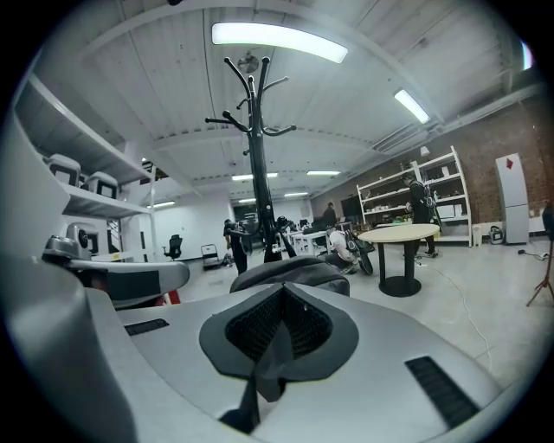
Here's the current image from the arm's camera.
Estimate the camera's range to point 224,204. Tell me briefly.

It's roughly 15.0 feet from the lens.

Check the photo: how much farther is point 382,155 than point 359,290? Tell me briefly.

That's about 5.3 feet.

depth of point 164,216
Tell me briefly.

Approximately 13.1 feet.

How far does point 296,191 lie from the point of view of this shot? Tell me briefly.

About 17.6 feet from the camera.

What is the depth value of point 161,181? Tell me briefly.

The camera is 9.7 feet from point 161,181.

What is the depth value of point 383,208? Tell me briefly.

Somewhere near 10.3 feet.

